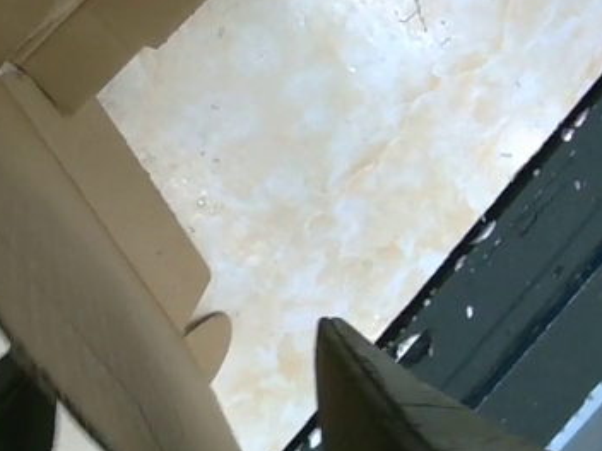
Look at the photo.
Prompt: how far between the spot at pixel column 248, row 122 and the spot at pixel column 476, row 31
Measure in cm.
Response: 10.7 centimetres.

Prompt: Answer this for the image: the spot at pixel column 404, row 327 closer to the camera than the spot at pixel column 248, row 122?
Response: No.

Prompt: Does the camera see the spot at pixel column 231, row 28 at a greater distance than the spot at pixel column 471, row 352?
Response: No.

